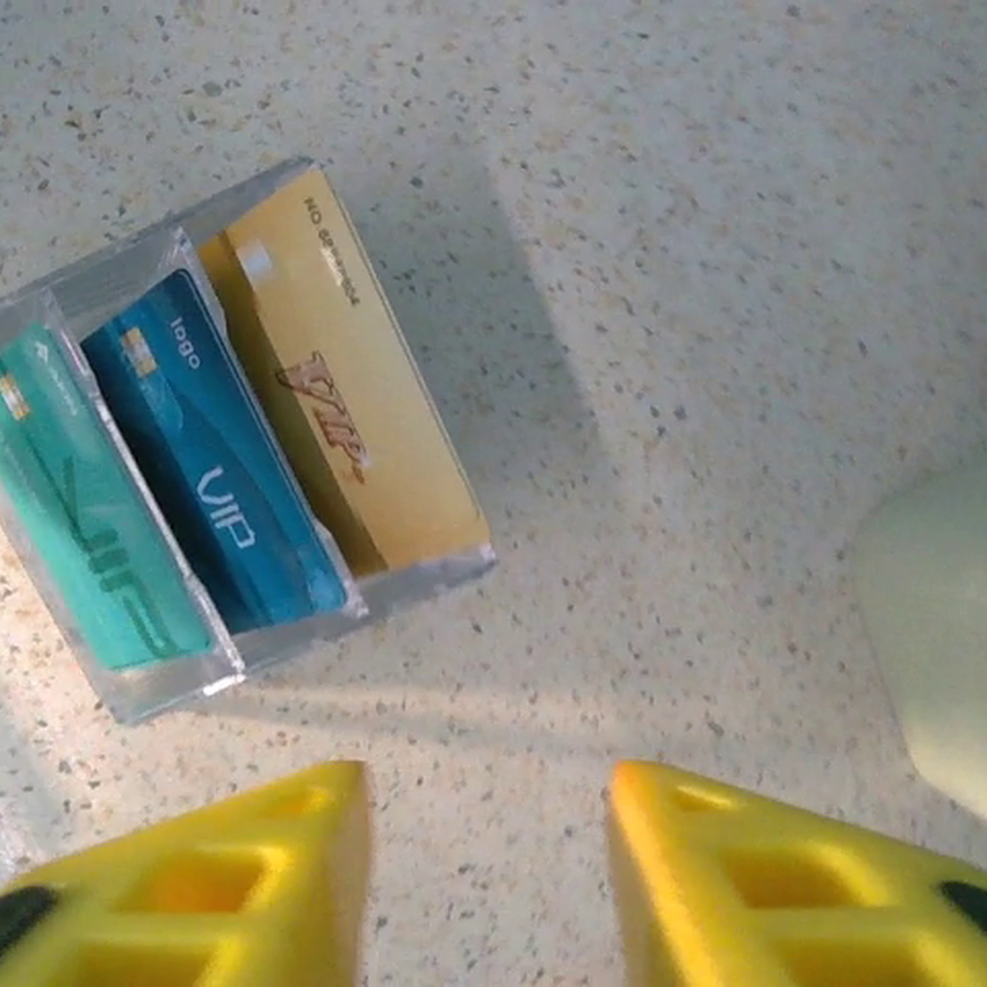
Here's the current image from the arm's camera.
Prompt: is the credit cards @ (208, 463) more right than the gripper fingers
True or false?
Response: False.

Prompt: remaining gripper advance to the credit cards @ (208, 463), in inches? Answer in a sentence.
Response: To be level with the credit cards @ (208, 463), the gripper must still advance 4.4 in.

